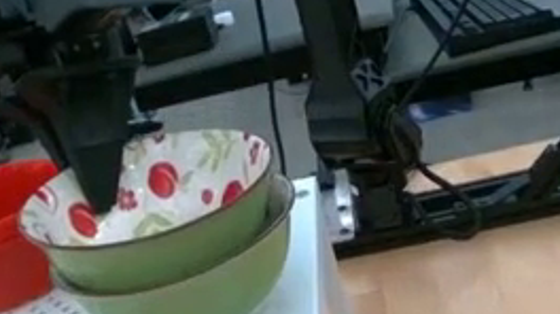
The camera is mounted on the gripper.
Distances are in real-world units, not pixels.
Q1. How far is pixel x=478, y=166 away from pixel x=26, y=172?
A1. Looks like 0.506 metres.

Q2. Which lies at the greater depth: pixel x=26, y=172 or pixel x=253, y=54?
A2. Pixel x=253, y=54.

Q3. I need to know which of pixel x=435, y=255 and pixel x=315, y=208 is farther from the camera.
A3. Looks like pixel x=435, y=255.

